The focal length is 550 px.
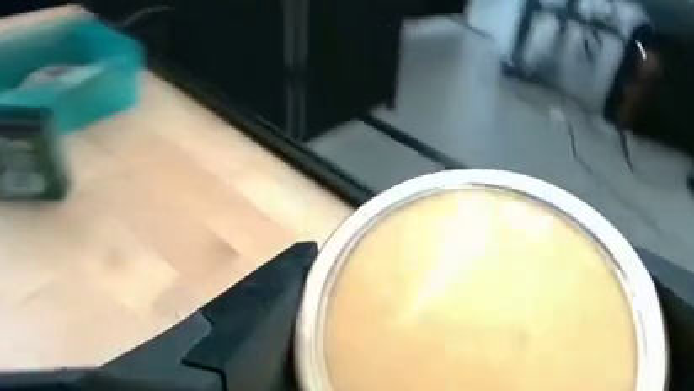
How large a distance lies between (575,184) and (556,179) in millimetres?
71

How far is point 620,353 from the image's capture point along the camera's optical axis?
0.079 m

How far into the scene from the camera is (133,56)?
2.014ft

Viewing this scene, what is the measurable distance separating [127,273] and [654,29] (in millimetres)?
2151

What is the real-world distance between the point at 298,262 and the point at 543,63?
2830 millimetres

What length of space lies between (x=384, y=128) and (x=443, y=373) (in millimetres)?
2110

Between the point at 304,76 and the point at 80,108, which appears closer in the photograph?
the point at 80,108

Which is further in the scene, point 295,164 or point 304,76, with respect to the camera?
point 304,76

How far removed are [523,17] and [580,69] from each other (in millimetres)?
407

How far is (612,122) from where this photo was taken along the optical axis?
7.355 feet

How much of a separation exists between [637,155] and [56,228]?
2.140 m

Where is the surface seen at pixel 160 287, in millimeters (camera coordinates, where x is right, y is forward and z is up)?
(-144, 455, -72)

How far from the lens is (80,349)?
1.354 feet

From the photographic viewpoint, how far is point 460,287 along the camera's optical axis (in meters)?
0.089

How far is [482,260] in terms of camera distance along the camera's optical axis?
0.296 ft

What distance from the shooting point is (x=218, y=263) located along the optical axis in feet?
1.564

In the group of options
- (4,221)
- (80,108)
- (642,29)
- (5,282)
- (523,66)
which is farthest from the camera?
(523,66)

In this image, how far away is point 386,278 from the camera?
0.302ft

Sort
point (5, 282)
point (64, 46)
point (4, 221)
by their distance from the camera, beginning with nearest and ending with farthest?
point (5, 282) → point (4, 221) → point (64, 46)

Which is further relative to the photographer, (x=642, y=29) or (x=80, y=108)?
(x=642, y=29)

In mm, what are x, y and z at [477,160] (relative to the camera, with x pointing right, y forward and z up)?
(501, 2033, 132)

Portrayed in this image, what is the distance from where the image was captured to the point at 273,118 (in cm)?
182.0

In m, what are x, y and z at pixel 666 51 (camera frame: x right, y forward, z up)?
(1.247, 1.953, 0.563)
